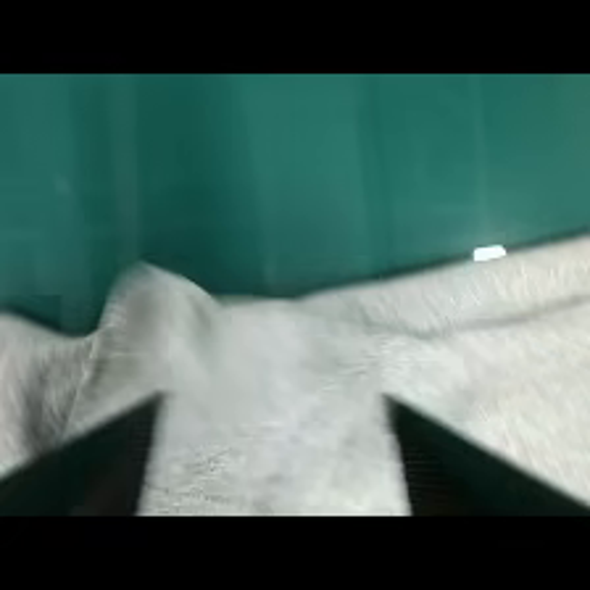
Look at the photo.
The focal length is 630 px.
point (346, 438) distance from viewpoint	0.300 m
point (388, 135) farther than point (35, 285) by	0.062 m
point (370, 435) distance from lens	0.304 m
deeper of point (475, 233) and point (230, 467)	Point (475, 233)
